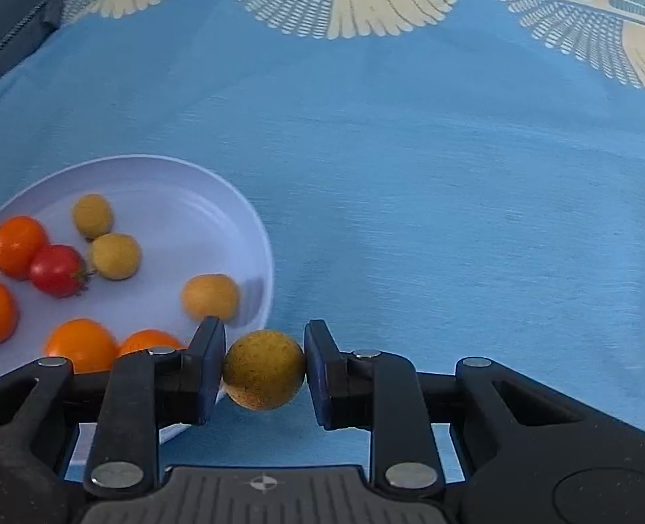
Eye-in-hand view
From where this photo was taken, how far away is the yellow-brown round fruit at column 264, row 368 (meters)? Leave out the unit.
0.125
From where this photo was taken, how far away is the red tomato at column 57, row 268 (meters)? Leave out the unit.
0.245
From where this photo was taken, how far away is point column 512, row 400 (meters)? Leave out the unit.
0.085
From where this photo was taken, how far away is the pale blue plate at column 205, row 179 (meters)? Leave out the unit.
0.283
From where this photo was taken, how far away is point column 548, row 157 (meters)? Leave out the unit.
0.315
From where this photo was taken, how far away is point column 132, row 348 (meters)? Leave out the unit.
0.209
